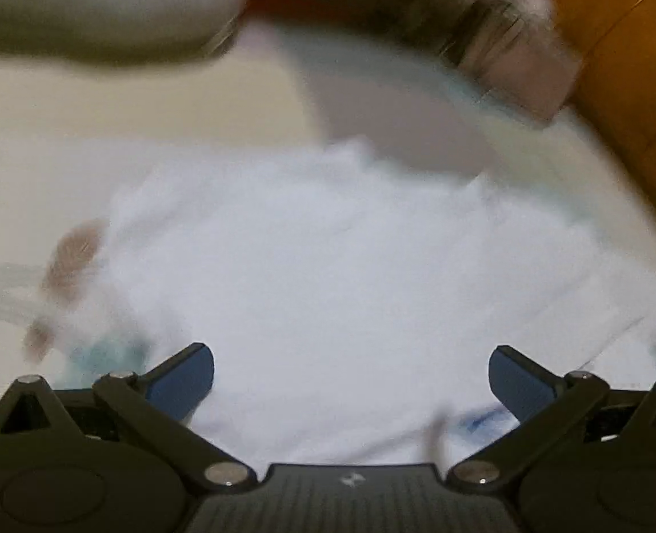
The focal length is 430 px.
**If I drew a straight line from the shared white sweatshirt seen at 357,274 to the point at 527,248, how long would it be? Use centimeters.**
roughly 17.2 cm

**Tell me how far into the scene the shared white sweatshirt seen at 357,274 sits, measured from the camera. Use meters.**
0.216 m.

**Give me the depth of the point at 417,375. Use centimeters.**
Looks like 19.4 cm.

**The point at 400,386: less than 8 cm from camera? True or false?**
False.

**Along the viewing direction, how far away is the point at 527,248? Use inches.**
About 12.2 in from the camera.

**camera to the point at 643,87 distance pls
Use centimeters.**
Somewhere near 65.0 cm.

